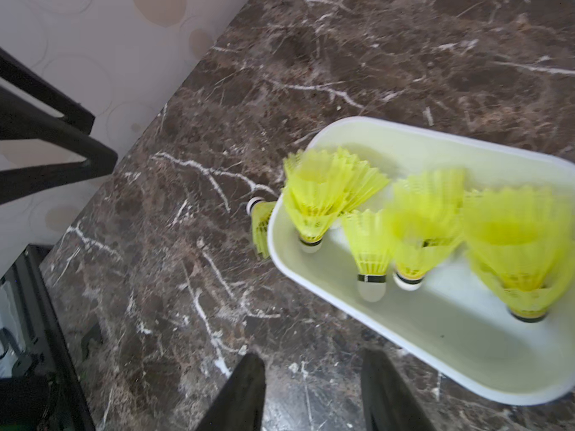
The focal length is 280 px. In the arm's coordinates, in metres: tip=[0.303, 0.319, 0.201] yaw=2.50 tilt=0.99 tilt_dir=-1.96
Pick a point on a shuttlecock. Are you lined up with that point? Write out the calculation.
Shuttlecock: pixel (364, 229)
Where the gripper would land, going straight down: (392, 364)
Error right in the picture ≈ -0.005 m
Error up in the picture ≈ 0.100 m
Picture right, in the arm's axes = (cos(yaw), sin(yaw)) = (cos(2.50), sin(2.50)) = (-0.801, 0.598)
Picture up, in the arm's axes = (-sin(yaw), cos(yaw)) = (-0.598, -0.801)
Move = error right × picture right + error up × picture up = -0.005 × (-0.801, 0.598) + 0.100 × (-0.598, -0.801) = (-0.056, -0.083) m
New position = tip + move = (0.303, 0.319) + (-0.056, -0.083) = (0.247, 0.236) m
Distance to move = √((-0.056)² + (-0.083)²) = 0.100 m
Lined up (within 0.02 m)? 0.100 ≥ 0.02, so no
